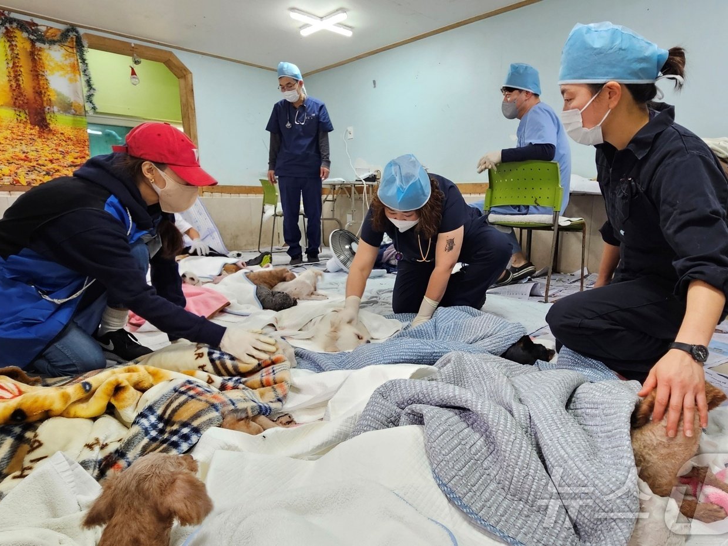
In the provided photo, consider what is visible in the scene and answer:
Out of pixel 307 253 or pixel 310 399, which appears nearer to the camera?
pixel 310 399

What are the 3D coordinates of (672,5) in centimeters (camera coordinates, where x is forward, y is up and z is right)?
(285, 175, 202)

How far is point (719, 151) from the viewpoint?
2056 millimetres

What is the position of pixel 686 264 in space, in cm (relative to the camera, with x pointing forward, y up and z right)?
(72, 1, 53)

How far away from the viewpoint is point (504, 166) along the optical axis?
94.3 inches

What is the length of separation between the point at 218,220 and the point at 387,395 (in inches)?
181

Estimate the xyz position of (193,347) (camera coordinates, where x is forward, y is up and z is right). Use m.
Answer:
(1.18, -0.21, -0.47)

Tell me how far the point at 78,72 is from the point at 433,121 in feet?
11.5

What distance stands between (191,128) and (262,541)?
5145 mm

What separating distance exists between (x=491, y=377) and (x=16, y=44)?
500 cm

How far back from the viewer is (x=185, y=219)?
3855mm

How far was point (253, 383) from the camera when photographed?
110 centimetres

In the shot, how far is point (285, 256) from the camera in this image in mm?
4382

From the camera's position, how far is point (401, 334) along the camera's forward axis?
1.54 metres

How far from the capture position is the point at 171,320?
3.51 ft

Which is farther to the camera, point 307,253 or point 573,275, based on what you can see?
point 307,253

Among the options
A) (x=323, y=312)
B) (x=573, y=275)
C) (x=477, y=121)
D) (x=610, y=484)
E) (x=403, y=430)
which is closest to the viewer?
(x=610, y=484)

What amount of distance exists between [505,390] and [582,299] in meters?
0.50

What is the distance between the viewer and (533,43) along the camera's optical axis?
3533mm

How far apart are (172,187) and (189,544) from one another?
3.05 ft

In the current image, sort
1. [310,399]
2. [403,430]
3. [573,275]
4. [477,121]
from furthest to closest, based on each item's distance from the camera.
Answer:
[477,121] → [573,275] → [310,399] → [403,430]

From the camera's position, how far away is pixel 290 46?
15.6 feet

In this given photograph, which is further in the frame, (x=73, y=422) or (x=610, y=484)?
(x=73, y=422)
